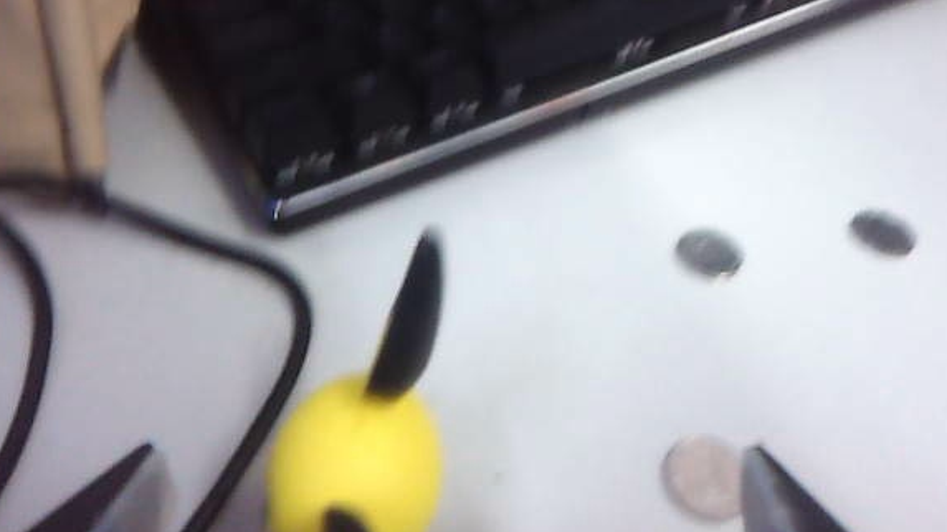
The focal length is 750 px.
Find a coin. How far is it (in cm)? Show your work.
Pixel: (701, 465)
Edge pixels: (701, 437), (701, 517)
Size in the image = 517 - 437 = 80 px
True size ~ 1.7 cm
Distance = focal length * true size / size in the image = 750 * 1.7 / 80 = 15.9 cm
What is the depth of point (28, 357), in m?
0.174
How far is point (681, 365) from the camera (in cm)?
18.6
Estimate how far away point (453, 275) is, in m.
0.202
